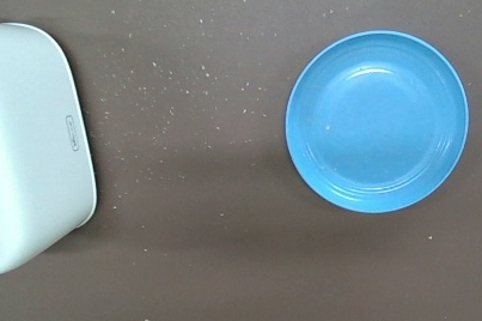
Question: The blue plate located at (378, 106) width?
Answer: ~7.7 inches.

